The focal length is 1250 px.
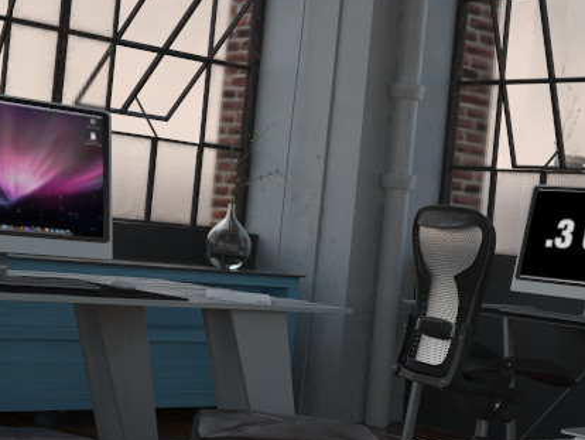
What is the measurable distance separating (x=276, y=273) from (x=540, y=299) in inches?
50.0

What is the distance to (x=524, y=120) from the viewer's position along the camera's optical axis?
6.47 metres

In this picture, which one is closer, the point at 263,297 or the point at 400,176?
the point at 263,297

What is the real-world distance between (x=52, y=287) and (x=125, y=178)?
2803 millimetres

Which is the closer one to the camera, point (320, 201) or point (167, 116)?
point (320, 201)

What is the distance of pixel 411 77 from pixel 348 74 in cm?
32

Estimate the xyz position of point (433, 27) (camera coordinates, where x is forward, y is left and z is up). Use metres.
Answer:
(6.61, -0.74, 1.01)

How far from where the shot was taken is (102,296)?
11.4ft

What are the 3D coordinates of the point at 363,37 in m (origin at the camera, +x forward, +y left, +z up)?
(6.32, -0.36, 0.92)

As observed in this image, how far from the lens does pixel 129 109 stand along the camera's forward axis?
6.71 m

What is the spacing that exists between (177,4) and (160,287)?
2410 mm

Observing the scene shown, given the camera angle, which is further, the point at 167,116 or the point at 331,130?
the point at 167,116

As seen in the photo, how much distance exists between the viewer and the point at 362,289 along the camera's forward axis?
20.8ft

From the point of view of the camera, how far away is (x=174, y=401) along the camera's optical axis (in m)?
5.70

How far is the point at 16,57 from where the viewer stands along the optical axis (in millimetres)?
5889

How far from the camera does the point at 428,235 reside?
4869mm

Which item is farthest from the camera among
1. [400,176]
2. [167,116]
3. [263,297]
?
[167,116]

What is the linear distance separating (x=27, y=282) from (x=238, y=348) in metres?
0.73

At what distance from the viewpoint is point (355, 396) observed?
636 centimetres

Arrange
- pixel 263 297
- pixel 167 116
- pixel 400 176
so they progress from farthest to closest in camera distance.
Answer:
pixel 167 116 > pixel 400 176 > pixel 263 297

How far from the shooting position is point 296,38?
6.69m

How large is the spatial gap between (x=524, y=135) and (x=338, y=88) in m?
0.99

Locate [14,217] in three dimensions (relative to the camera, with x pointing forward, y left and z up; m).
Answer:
(3.71, 0.83, 0.01)
